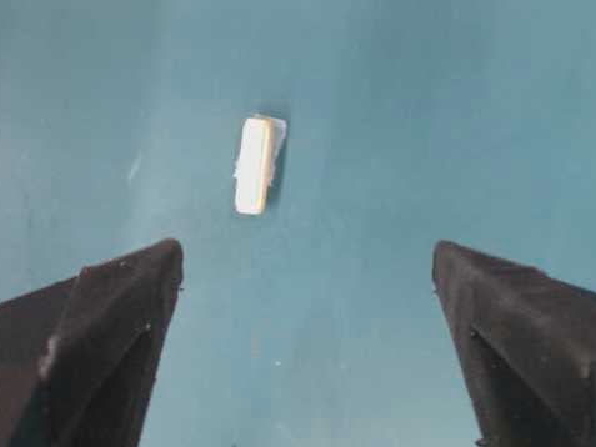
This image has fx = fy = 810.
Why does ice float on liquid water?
Ice floats because it is less dense than liquid water.
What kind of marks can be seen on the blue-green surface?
It has faint, light scuffs and smudges.
Length of the straight line joining the point @ (255,164) and the point at (28,381)?
12.1 cm
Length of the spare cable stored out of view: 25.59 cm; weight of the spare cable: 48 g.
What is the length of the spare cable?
25.59 cm
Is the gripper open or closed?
It is open.
10 cm: is the point @ (255,164) farther than that from the camera?
yes
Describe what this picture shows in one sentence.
A small white block-like object with tan edges lies on a blue-green surface, with two dark gripper fingers reaching in from the lower corners.
